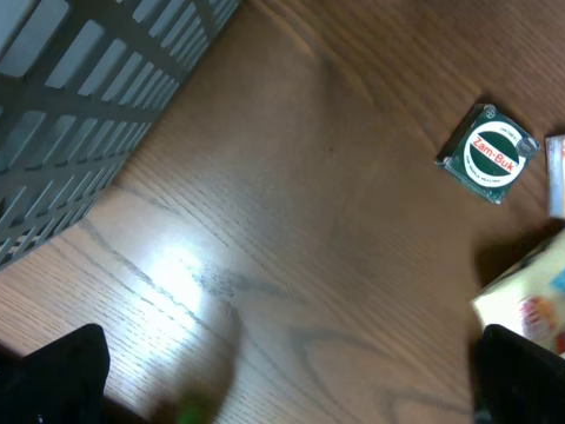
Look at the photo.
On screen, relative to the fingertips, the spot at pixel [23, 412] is lower.
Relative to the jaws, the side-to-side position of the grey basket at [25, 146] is 101 mm left.
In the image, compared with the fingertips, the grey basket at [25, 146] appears higher.
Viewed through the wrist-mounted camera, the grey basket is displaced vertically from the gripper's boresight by 31 mm up.
